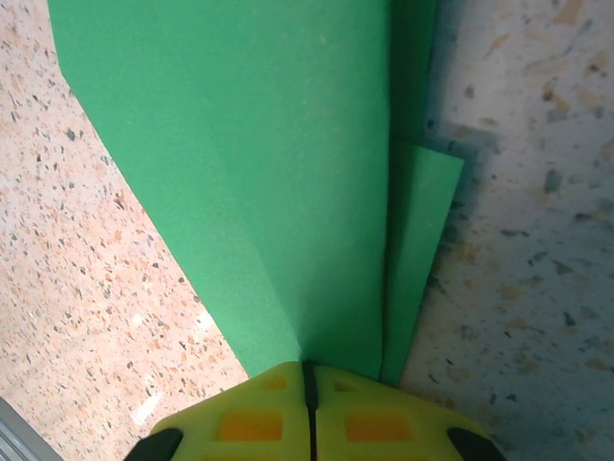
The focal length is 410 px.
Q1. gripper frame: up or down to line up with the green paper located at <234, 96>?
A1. up

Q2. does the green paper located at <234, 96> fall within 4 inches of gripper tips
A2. yes

